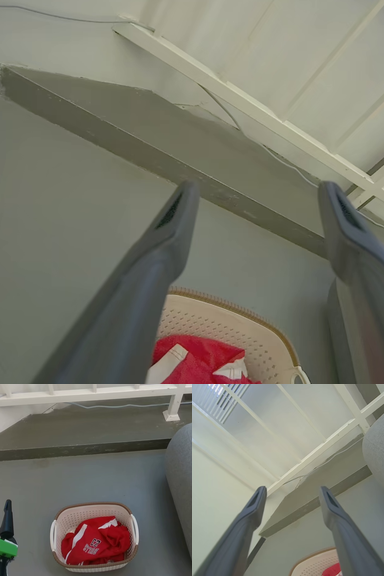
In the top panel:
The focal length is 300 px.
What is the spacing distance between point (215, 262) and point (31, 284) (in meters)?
0.353

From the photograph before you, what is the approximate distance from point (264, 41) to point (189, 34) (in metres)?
0.236

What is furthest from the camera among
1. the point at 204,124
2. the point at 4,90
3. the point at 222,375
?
the point at 204,124

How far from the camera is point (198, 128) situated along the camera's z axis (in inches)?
35.88

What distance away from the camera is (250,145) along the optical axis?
3.272 ft

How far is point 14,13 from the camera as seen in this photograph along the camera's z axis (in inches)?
23.24

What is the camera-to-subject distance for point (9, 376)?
1.416 ft

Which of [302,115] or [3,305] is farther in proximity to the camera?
[302,115]

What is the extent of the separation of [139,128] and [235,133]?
14.50 inches

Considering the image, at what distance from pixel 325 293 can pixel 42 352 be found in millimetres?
673

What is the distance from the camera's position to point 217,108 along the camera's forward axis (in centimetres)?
99.2

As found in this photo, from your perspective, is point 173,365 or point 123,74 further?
point 123,74

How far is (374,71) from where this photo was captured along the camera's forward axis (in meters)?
0.851

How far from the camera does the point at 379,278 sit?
0.239 ft

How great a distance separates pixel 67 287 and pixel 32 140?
33.1 cm

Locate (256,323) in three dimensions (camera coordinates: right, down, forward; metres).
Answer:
(0.111, 0.227, 0.518)

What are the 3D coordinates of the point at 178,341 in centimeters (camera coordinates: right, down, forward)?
(-2.0, 24.1, 50.9)

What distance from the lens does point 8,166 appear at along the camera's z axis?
0.625 m

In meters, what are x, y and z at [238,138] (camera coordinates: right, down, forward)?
(0.153, -0.180, 0.993)

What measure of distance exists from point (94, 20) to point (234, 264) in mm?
631

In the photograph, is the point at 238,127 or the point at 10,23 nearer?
the point at 10,23

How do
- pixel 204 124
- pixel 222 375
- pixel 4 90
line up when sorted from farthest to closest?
pixel 204 124 > pixel 4 90 > pixel 222 375

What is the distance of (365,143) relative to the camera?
998 mm
